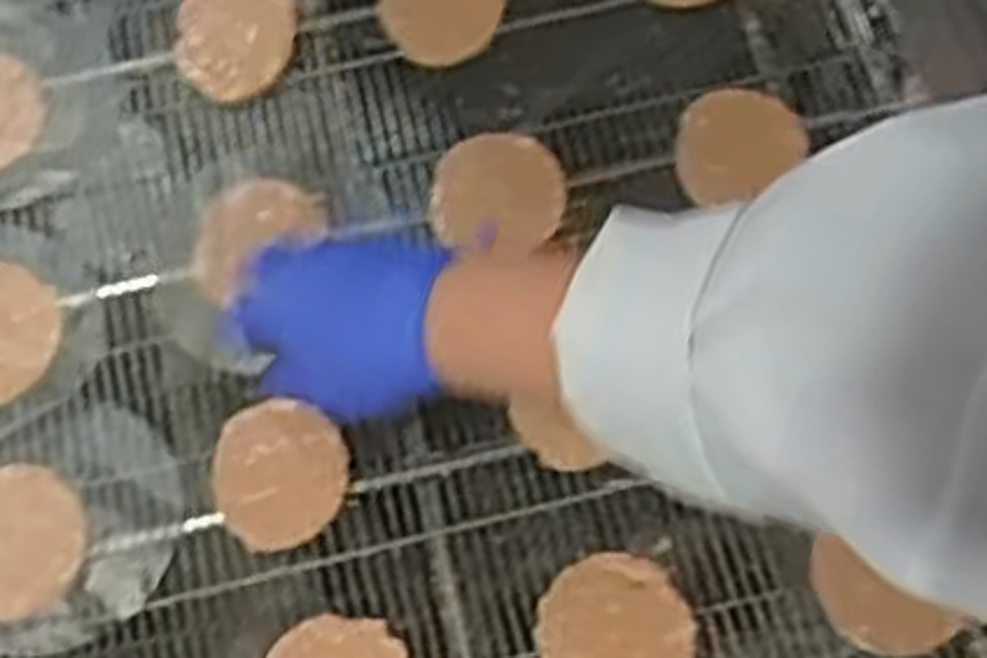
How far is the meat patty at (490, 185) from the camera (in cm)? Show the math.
Edges: (431, 193), (567, 193)
True span ≈ 6.7 cm
Apparent span = 567 - 431 = 136 px
Focal length ≈ 1440 px
Depth = focal length · true span / apparent span = 1440 · 6.7 / 136 = 70.9 cm
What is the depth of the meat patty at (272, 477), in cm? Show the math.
Edges: (280, 399), (280, 554)
True span ≈ 7.1 cm
Apparent span = 554 - 399 = 155 px
Depth = focal length · true span / apparent span = 1440 · 7.1 / 155 = 66.0 cm
